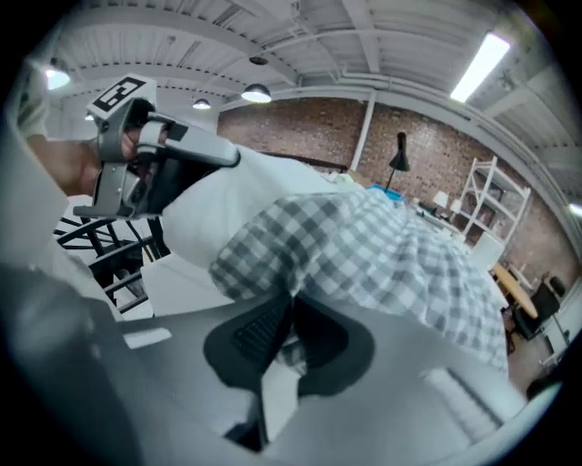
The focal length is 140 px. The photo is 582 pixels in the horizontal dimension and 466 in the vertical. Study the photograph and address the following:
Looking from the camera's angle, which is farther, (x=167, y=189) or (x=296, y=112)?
(x=296, y=112)

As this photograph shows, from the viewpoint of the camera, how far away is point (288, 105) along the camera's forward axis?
2.83 meters

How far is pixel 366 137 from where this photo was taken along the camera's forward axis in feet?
7.23

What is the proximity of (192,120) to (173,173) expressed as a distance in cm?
647.9

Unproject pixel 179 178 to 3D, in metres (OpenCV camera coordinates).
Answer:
(-0.125, -0.053, 0.121)

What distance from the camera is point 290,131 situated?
3.08 m

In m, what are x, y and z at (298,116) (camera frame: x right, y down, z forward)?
(0.132, -2.699, 2.808)

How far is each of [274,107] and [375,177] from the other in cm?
324.7

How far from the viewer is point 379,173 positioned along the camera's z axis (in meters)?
2.29

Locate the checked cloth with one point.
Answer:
[364,241]

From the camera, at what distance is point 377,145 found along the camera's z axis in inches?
83.89

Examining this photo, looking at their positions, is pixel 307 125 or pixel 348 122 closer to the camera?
pixel 348 122

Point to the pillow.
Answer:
(214,205)

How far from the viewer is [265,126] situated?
136.37 inches

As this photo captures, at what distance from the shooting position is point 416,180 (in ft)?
6.29

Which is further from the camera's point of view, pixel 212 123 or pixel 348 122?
pixel 212 123

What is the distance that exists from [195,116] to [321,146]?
16.530 feet

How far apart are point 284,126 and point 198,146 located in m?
3.95

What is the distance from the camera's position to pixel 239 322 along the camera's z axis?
6.5 cm
